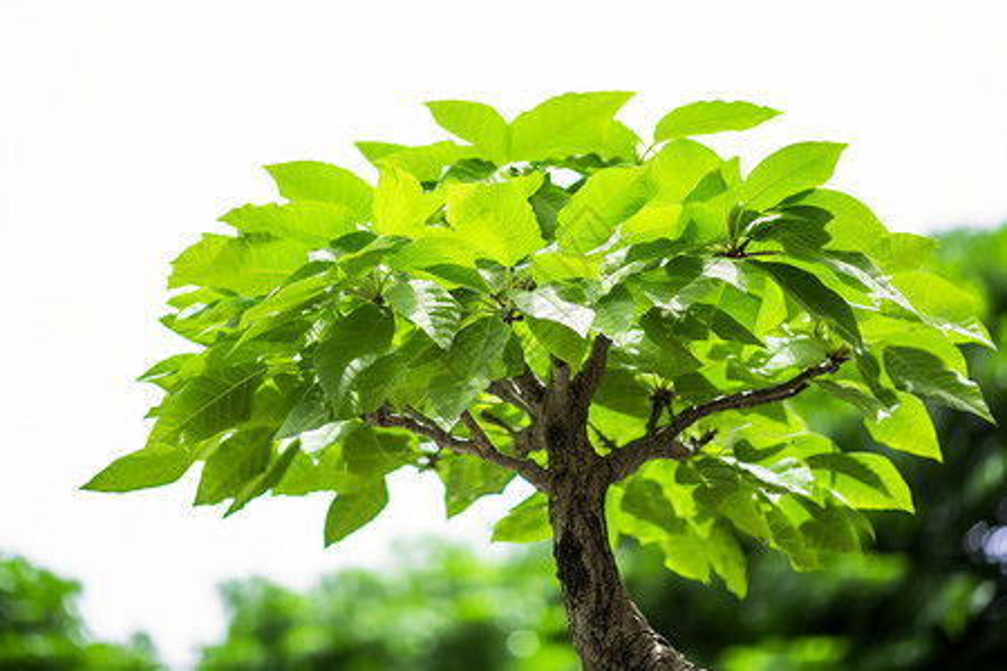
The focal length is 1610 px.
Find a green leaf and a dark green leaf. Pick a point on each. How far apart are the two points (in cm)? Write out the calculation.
Green leaf: at (294, 220), depth ≈ 97.2 cm
Dark green leaf: at (934, 381), depth ≈ 101.3 cm
Difference in the image plane ≈ 40.9 cm
Depth difference = 101.3 − 97.2 = 4.1 cm
Distance = √(difference in the image plane² + depth difference²) = √(40.9² + 4.1²) = 41.1 cm
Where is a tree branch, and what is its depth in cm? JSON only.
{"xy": [703, 410], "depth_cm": 109.5}
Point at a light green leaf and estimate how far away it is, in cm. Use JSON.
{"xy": [238, 262], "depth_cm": 97.3}
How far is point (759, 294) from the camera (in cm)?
101.8
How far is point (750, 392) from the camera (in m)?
1.110
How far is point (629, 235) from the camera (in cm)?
96.9
